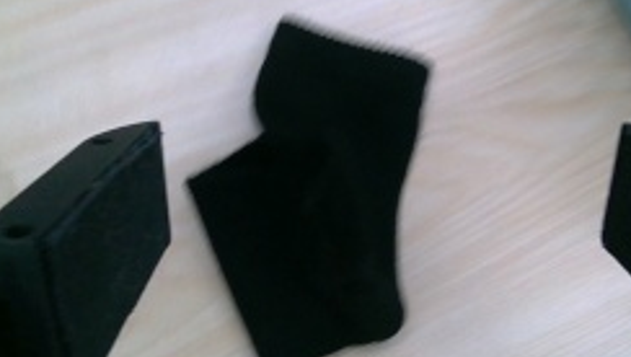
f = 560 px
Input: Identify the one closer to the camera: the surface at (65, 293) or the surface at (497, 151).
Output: The surface at (65, 293), I think.
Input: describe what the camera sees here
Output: A black sock lies on a light wooden surface, with dark gripper fingers at the left and right edges and a bit of something teal in the top right corner.
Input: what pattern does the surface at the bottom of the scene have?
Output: pale wood grain
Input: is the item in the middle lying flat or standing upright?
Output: It's lying flat.
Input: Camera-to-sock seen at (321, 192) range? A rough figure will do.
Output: Roughly 23 centimetres from the viewpoint.
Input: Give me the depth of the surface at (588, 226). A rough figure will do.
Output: It's roughly 24 centimetres from the lens.
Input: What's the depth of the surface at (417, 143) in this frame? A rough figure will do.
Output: Roughly 24 centimetres from the viewpoint.
